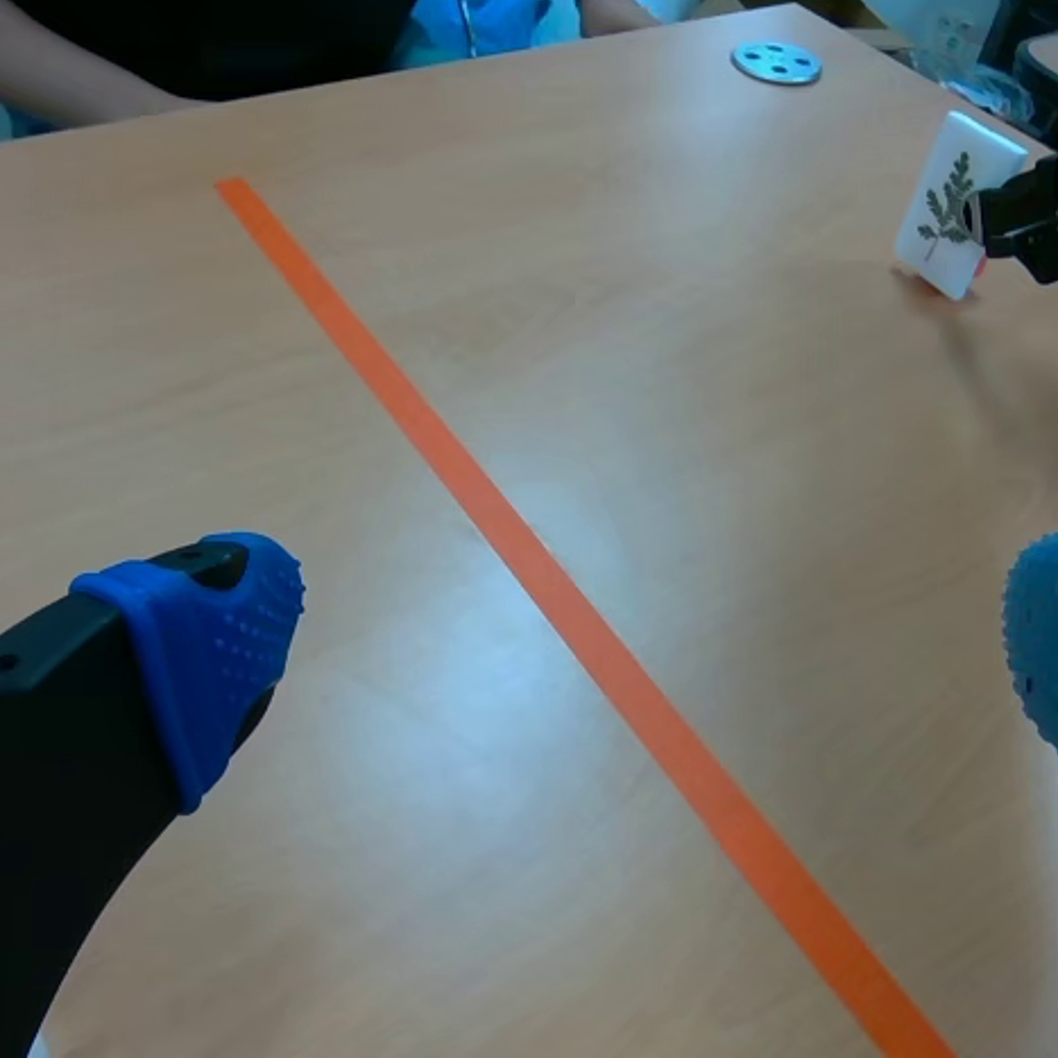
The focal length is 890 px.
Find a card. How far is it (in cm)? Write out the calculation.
Position in the image: (970, 161)
Edges: (925, 277), (990, 129)
Span in pixels = sqrt((990 - 925)**2 + (277 - 129)**2) = 162 px
Actual span ~ 9.0 cm
Depth = focal length * actual span / span in pixels = 890 * 9.0 / 162 = 49.4 cm
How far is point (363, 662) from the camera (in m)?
0.35
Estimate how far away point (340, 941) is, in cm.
28.3
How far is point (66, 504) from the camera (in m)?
0.38
